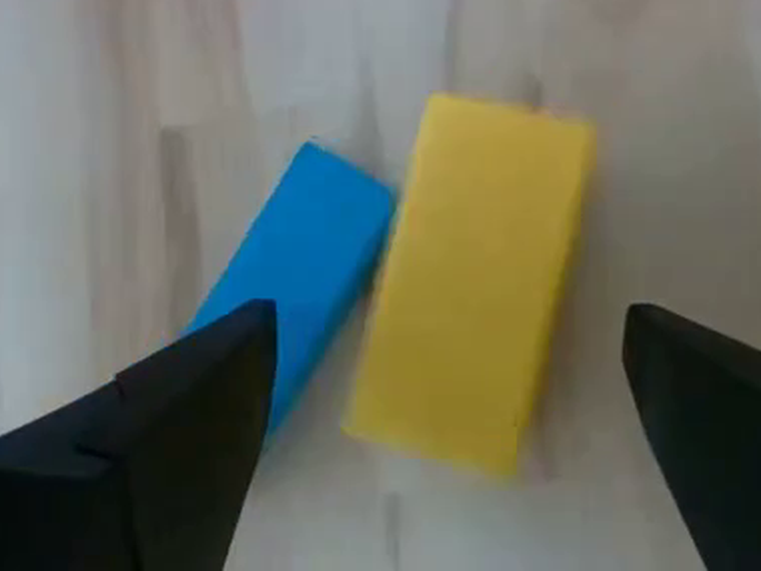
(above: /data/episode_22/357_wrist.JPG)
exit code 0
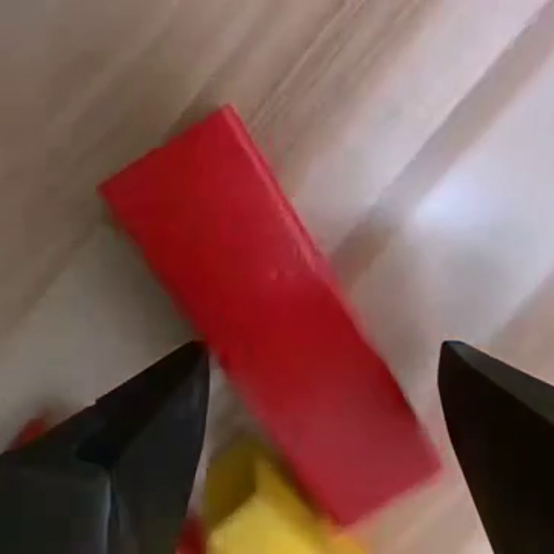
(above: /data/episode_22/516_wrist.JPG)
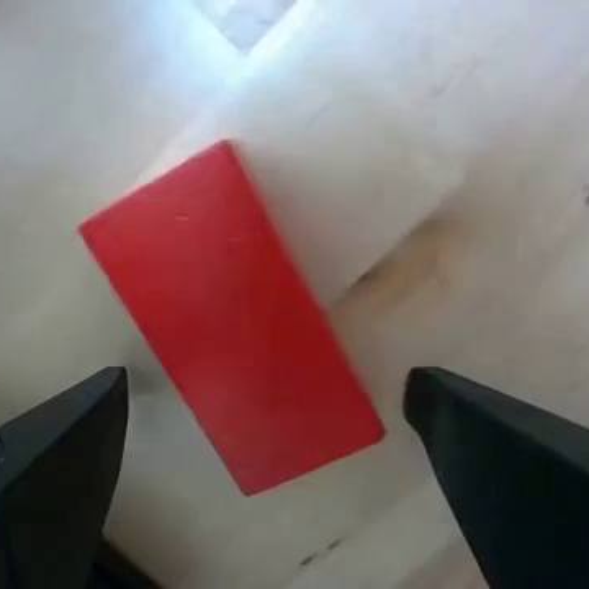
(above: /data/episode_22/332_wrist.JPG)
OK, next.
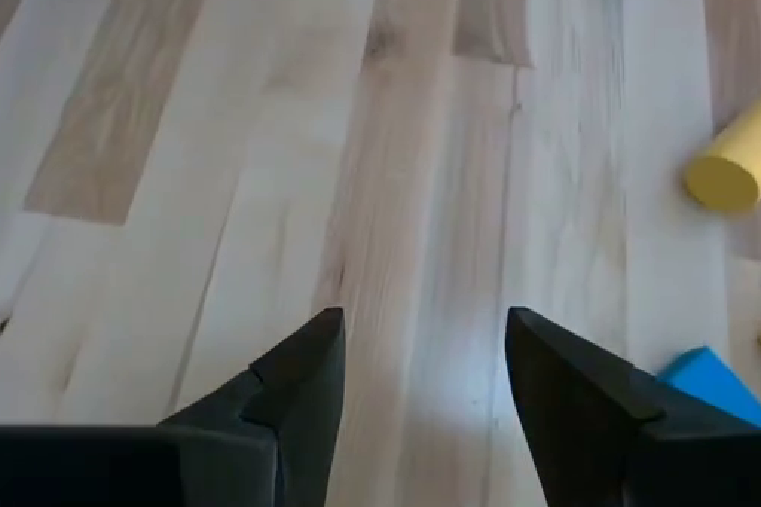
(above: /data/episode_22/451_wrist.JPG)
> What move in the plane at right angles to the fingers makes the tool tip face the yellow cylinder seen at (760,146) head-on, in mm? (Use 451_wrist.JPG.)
right by 147 mm, up by 26 mm
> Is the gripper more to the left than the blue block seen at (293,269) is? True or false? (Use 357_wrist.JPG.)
false
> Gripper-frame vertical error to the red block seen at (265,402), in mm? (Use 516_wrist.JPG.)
down by 4 mm
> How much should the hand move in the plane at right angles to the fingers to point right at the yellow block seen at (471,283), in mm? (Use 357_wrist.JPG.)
right by 3 mm, up by 7 mm
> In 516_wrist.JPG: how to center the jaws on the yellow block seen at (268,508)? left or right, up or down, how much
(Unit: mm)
left by 12 mm, down by 21 mm
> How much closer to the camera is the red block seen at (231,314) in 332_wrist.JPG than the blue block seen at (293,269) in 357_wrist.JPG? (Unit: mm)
39 mm
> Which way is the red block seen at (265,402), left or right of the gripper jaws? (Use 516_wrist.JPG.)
left
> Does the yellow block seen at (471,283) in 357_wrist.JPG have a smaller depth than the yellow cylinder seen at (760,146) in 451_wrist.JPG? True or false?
true
